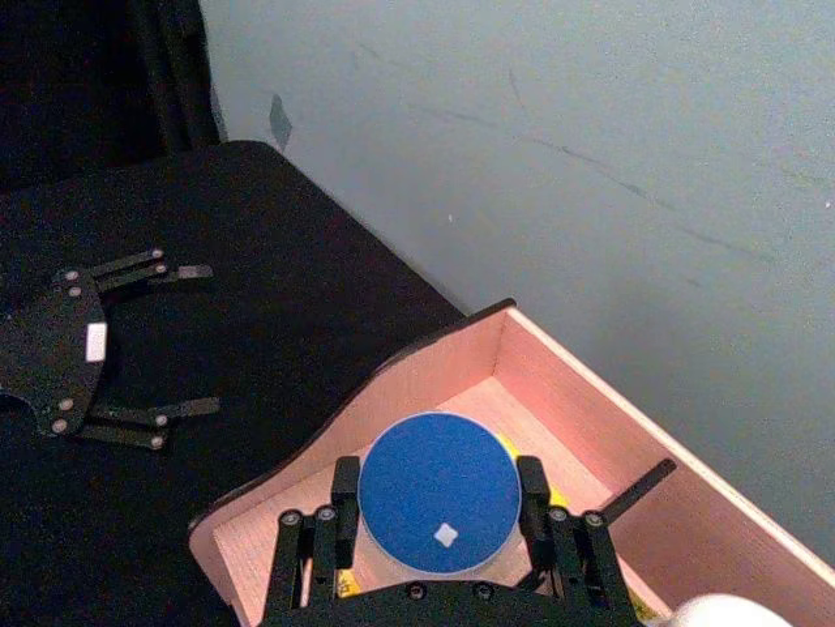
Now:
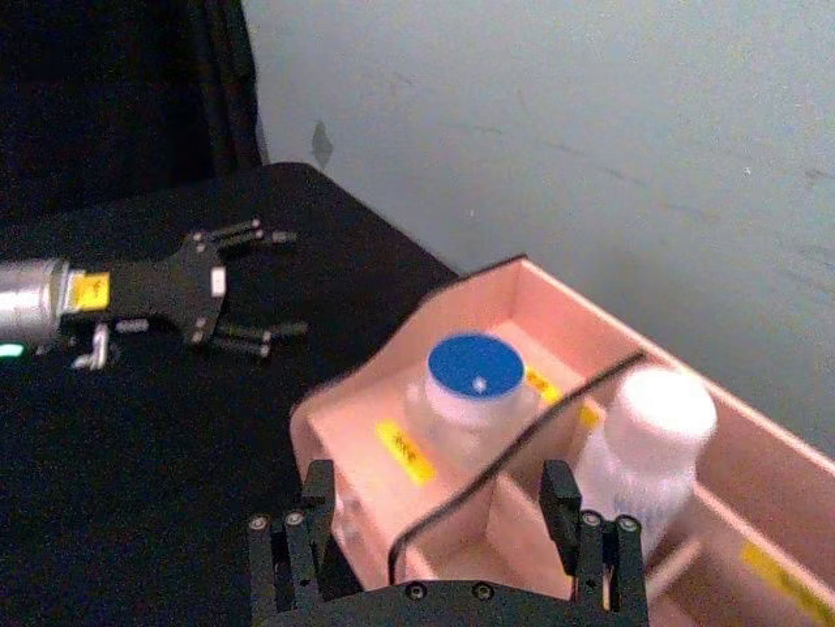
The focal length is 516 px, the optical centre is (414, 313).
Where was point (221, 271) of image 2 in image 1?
[101, 326]
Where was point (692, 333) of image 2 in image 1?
[723, 397]
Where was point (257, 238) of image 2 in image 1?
[158, 274]
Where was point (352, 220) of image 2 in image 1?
[313, 214]
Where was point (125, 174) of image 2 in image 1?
[56, 150]
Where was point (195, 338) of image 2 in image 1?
[56, 428]
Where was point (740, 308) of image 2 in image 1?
[795, 378]
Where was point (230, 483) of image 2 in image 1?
[130, 587]
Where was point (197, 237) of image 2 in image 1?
[71, 275]
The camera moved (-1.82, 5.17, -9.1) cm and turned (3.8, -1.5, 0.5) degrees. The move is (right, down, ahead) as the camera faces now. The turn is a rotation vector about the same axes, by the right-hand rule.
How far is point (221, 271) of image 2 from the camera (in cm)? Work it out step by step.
In image 1: (101, 326)
Lens distortion: small
Without the rotation = (101, 326) rotated by (-3.8, 1.5, -0.5) degrees = (118, 363)
Parallax in x = 118 - 221 = -103 px
Pixels from centre = 118 - 414 = -296 px
Depth = (focal length × move right - pixels from centre × move ahead) / parallax = (516 × (-1.82) - (-296) × (-9.1)) / (-103) = (-939.12 - 2693.6) / (-103) = -3632.72 / (-103) = 35.3 cm
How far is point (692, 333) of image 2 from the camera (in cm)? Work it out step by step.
In image 1: (723, 397)
Lens distortion: small
Without the rotation = (723, 397) rotated by (-3.8, 1.5, -0.5) degrees = (747, 431)
Parallax in y = 431 - 333 = 98 px
Pixels from centre = 431 - 313 = 118 px
Depth = (focal length × move down - pixels from centre × move ahead) / parallax = (516 × 5.17 - 118 × (-9.1)) / 98 = (2667.72 - (-1073.8)) / 98 = 3741.52 / 98 = 38.2 cm
